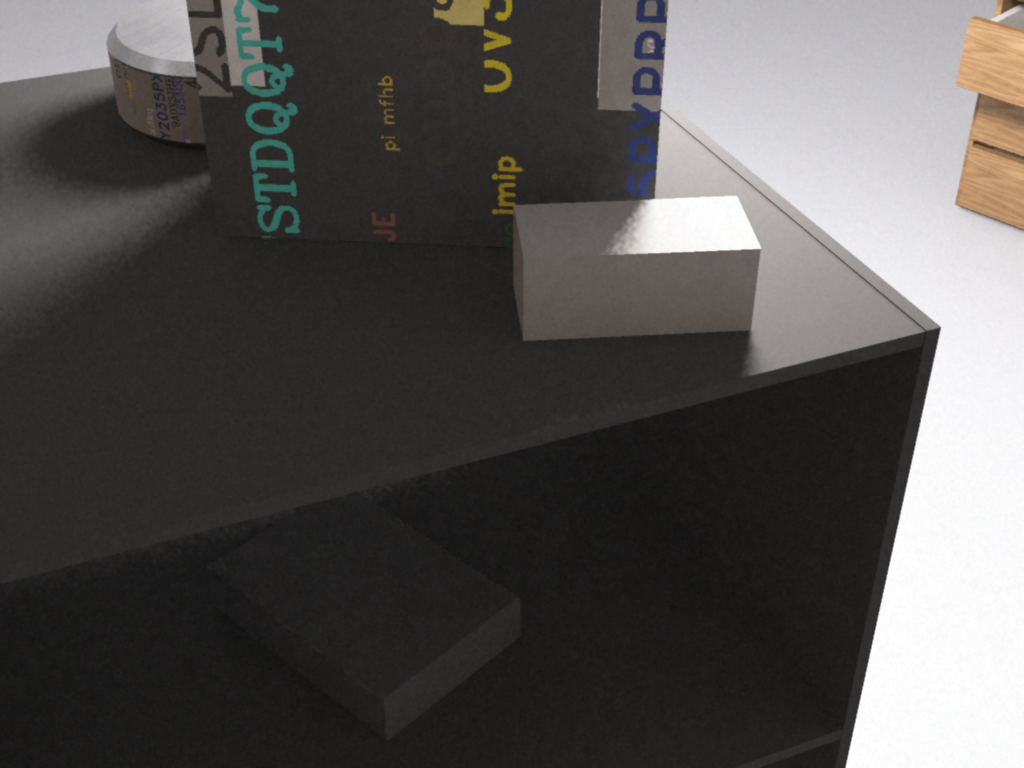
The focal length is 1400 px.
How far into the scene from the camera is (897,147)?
69.12 inches

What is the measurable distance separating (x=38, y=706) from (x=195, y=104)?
9.31 inches

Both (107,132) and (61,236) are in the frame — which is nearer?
(61,236)

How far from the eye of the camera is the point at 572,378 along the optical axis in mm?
402

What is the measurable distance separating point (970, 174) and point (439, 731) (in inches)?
49.28

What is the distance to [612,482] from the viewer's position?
645mm

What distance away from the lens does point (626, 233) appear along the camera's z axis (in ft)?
1.354

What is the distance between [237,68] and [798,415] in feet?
0.753

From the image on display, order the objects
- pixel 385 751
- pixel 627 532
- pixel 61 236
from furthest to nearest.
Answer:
pixel 627 532 → pixel 385 751 → pixel 61 236

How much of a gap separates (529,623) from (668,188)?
190mm

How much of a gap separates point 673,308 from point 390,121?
10.7 cm

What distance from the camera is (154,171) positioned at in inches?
19.96

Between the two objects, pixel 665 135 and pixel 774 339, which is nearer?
pixel 774 339

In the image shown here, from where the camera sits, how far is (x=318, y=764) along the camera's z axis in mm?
513

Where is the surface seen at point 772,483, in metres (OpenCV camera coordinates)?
(0.100, 0.038, 0.534)

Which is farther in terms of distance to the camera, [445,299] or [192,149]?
[192,149]

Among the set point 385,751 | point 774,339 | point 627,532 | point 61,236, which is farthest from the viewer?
point 627,532

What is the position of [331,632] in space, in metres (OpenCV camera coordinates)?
(-0.069, 0.095, 0.536)

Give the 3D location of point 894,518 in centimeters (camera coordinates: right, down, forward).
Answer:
(12.8, 4.5, 46.7)

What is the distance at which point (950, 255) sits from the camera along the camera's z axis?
153.7 centimetres

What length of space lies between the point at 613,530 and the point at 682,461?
4.4cm

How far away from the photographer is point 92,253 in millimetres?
459

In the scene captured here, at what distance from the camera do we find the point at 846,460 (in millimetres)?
481
